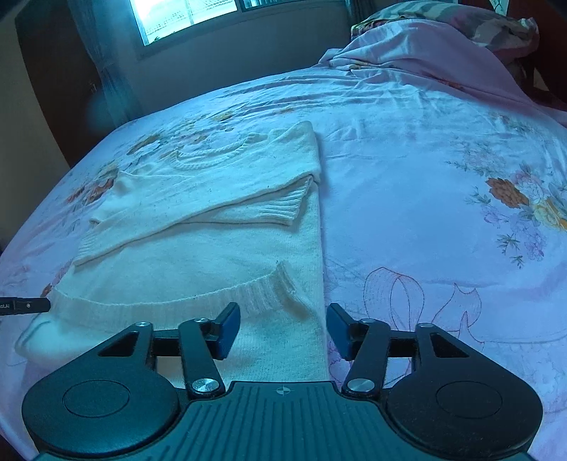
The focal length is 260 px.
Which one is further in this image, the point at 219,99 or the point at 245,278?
the point at 219,99

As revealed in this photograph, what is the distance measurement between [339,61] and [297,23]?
98.8 centimetres

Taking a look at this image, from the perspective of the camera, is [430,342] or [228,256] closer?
[430,342]

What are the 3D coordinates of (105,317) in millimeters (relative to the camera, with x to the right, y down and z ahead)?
(-182, 75, 220)

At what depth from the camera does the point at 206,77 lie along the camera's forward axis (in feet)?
5.166

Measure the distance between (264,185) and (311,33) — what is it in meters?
1.773

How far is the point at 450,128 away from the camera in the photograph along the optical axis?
35.5 centimetres

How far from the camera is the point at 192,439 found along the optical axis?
38 mm

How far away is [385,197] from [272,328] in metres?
0.176

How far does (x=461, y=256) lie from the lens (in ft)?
0.620

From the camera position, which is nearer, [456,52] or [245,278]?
[245,278]

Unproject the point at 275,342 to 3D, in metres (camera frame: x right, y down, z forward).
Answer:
(-0.006, 0.068, 0.179)

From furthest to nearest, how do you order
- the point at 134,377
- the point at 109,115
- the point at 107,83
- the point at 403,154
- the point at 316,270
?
the point at 109,115 > the point at 107,83 > the point at 403,154 > the point at 316,270 > the point at 134,377

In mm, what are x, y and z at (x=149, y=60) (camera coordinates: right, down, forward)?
(-1014, -1395, 1450)

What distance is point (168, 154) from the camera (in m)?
0.513

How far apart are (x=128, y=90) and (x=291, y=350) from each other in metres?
2.243

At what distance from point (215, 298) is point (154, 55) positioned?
2109 mm

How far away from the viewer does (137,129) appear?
0.956 metres

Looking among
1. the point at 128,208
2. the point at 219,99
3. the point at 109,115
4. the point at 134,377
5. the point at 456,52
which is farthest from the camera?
the point at 109,115

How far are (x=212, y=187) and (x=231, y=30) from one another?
176.7 centimetres

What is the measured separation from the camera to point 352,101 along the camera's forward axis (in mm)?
496

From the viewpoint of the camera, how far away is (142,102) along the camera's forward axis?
1659 mm

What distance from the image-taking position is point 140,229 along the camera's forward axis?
1.026 feet
